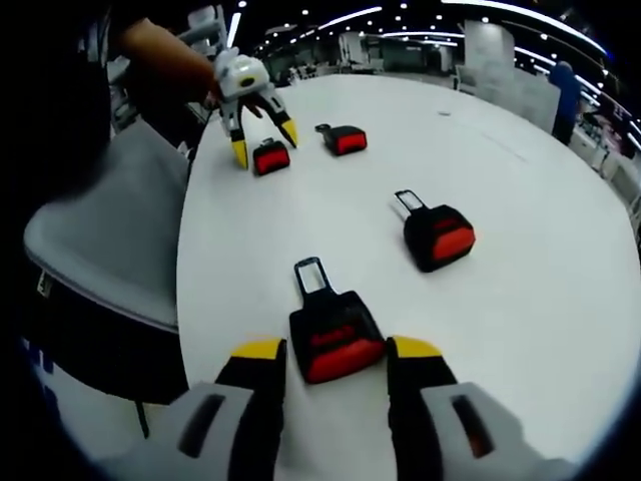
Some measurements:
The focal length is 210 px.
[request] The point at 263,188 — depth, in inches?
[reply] 10.1 inches
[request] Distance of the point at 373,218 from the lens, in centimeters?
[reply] 19.4 centimeters
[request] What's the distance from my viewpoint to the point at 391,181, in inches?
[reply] 9.0 inches
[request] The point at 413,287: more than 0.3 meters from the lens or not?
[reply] nope
